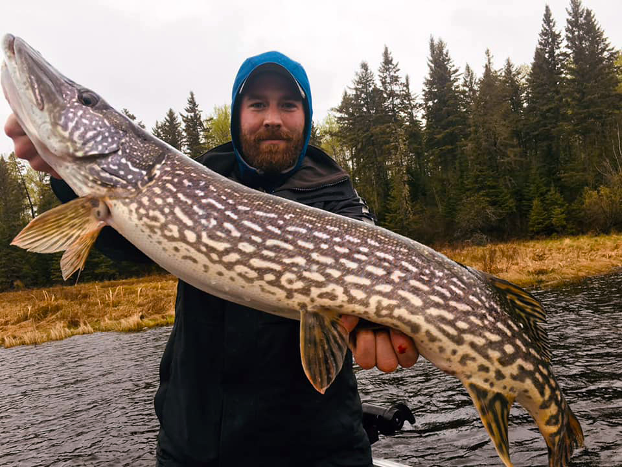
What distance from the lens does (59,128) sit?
2.37m

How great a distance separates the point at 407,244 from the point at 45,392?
7785mm

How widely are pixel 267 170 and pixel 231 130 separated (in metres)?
0.47

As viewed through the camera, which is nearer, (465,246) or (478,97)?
(465,246)

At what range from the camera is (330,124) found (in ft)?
146

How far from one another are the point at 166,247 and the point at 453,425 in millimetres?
4506

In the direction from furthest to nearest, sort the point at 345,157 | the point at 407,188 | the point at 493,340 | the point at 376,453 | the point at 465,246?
the point at 345,157 > the point at 407,188 > the point at 465,246 > the point at 376,453 > the point at 493,340

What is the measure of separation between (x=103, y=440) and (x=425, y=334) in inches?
203

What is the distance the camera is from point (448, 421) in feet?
17.4

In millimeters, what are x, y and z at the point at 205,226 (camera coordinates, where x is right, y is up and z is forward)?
(-594, 38, 2367)

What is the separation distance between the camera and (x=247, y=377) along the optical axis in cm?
245

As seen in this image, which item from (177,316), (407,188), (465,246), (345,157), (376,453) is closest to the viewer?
(177,316)

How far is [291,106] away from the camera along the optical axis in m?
3.31

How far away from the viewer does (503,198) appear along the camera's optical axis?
3067 centimetres

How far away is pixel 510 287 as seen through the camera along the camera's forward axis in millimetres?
2514

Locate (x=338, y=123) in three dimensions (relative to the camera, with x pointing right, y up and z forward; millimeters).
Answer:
(2545, 10149, 38781)

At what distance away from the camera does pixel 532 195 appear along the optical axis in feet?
98.5

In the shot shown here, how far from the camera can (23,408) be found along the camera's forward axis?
6840 mm

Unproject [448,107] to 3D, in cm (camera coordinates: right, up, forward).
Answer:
(1165, 1072, 3569)

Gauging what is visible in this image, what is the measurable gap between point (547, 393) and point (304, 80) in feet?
9.07

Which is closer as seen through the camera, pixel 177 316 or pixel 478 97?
pixel 177 316

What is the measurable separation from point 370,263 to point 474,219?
29564mm

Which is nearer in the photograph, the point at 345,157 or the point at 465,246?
the point at 465,246
